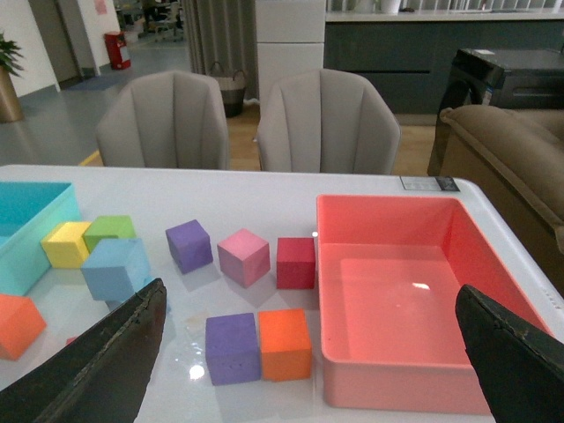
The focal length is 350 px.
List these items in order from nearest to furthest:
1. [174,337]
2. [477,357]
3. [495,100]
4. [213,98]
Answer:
[477,357]
[174,337]
[213,98]
[495,100]

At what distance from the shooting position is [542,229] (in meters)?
1.008

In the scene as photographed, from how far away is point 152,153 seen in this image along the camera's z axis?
124.4cm

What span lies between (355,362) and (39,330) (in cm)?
43.9

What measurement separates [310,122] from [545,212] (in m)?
0.729

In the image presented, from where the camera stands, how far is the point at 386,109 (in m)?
1.104

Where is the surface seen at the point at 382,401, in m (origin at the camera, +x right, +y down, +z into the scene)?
(0.112, 0.208, 0.389)

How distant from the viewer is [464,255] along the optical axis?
555mm

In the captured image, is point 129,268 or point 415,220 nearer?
point 129,268

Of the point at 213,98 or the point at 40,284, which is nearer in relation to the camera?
the point at 40,284

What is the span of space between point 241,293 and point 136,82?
3.121 feet

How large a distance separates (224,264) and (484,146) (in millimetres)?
1184

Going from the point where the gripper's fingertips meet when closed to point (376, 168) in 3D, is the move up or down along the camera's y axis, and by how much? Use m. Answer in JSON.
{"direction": "up", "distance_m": 0.176}

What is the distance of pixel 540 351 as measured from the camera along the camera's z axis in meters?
0.072

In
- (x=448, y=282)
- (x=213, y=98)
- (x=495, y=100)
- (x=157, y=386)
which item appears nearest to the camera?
(x=157, y=386)

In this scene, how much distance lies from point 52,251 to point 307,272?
0.429 m

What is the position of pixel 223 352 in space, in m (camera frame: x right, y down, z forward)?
(-0.068, 0.157, 0.401)

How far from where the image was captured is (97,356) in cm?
7.0

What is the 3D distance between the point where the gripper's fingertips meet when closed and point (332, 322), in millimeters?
433

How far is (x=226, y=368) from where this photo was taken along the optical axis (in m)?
0.413

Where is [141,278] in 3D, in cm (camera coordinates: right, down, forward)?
(-19.9, 8.9, 49.3)

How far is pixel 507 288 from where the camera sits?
1.455 feet

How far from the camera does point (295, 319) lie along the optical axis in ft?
1.429

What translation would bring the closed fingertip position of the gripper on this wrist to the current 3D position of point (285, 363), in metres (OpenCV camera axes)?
(-0.005, 0.153, 0.314)

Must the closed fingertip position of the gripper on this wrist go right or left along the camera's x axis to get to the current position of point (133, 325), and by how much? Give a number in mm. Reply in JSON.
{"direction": "left", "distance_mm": 42}

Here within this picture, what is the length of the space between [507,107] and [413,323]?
62.62 inches
